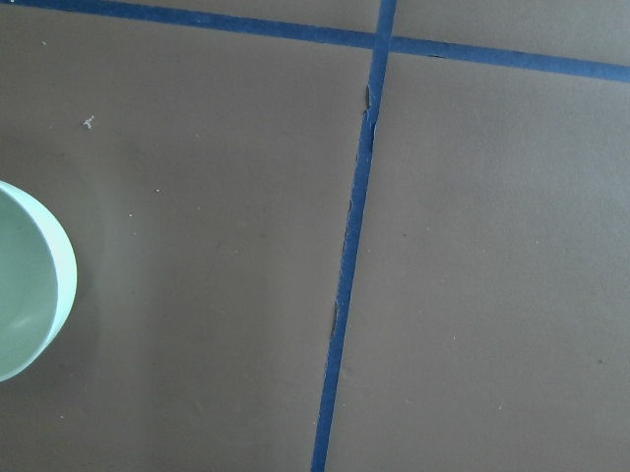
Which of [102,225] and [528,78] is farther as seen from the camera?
[102,225]

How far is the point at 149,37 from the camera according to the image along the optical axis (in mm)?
302

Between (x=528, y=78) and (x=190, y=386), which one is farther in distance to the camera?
(x=190, y=386)

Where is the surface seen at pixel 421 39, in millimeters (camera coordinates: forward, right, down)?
(293, 68, -126)

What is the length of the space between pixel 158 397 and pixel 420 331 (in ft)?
0.644

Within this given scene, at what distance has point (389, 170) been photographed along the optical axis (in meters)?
0.305

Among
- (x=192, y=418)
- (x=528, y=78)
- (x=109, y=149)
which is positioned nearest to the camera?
(x=528, y=78)

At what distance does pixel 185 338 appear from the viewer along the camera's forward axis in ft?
1.075

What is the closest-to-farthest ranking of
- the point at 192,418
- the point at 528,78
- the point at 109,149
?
the point at 528,78
the point at 109,149
the point at 192,418

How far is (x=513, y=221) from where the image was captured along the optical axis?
305mm

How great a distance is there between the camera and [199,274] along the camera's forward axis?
0.321 metres

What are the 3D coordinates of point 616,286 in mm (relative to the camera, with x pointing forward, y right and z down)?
(307, 203, 35)

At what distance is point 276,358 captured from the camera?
32.6 centimetres

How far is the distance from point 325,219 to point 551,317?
0.555ft

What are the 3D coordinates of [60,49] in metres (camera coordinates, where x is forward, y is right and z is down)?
(0.306, -0.173, -0.125)

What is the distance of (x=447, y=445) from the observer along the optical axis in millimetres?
328

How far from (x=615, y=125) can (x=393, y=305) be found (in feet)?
0.611

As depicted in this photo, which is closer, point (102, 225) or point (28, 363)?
point (28, 363)

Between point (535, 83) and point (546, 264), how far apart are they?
11.9 cm

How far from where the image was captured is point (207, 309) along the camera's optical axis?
0.324 m

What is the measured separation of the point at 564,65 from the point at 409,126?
4.13 inches

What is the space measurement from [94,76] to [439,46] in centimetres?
23.0

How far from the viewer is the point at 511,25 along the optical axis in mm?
289
